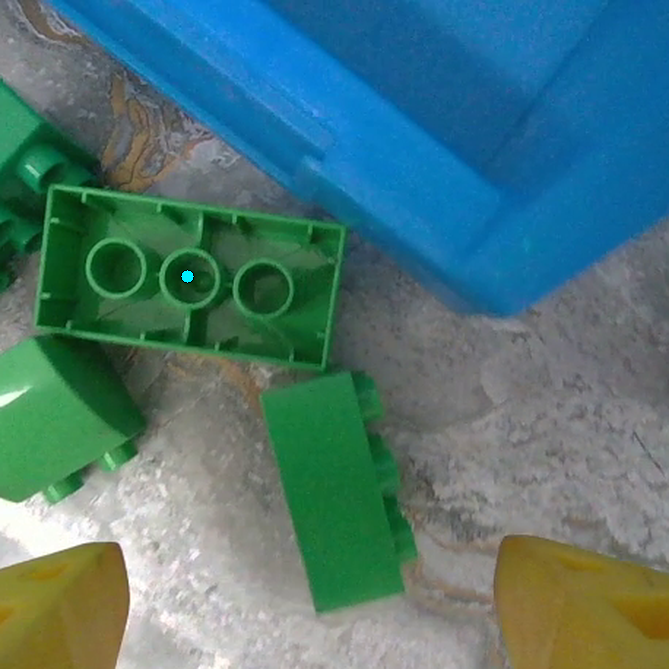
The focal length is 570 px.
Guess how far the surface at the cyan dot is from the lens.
That's 13.2 cm.
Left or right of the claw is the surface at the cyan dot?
left
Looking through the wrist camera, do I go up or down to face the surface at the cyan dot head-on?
Move up in the image.
